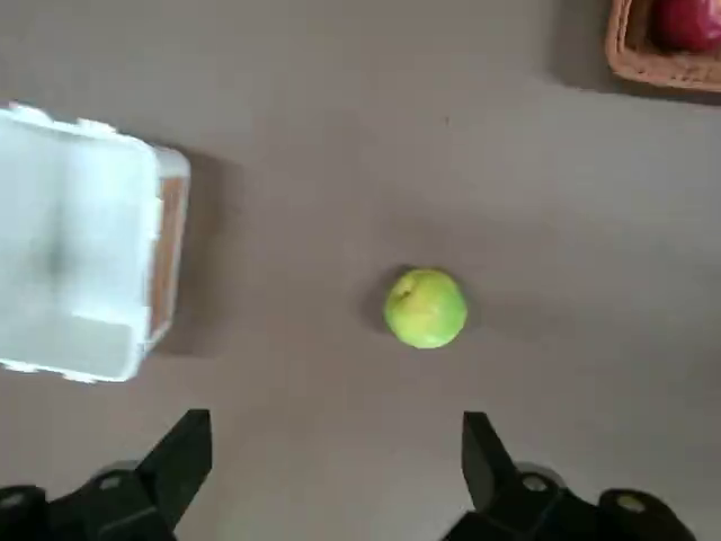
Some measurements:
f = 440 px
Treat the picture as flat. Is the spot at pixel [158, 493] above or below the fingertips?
below

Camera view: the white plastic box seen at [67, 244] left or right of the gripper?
left

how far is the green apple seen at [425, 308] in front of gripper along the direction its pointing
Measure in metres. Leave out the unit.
0.274

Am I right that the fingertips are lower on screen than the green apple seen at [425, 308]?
yes

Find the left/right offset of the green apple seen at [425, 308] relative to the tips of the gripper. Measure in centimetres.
right: 6.5

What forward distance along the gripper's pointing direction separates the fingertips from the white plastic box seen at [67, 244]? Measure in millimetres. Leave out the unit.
302

